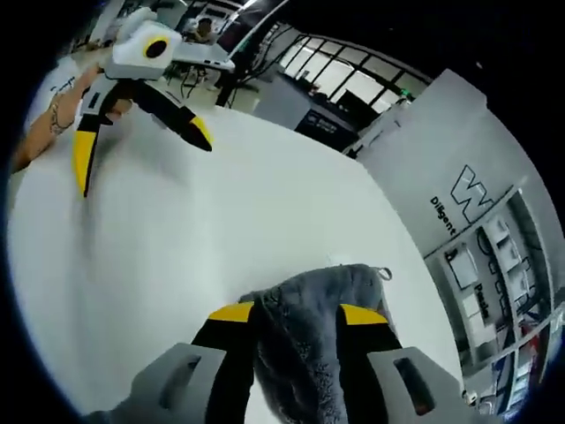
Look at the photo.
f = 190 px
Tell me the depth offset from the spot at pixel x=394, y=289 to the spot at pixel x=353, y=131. The spot at pixel x=353, y=131 is 70 inches farther back.
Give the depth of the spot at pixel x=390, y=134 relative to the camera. It's about 82 inches away.
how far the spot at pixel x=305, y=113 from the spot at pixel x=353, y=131 Somewhere around 30 inches.
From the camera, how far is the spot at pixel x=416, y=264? 23 inches, roughly.
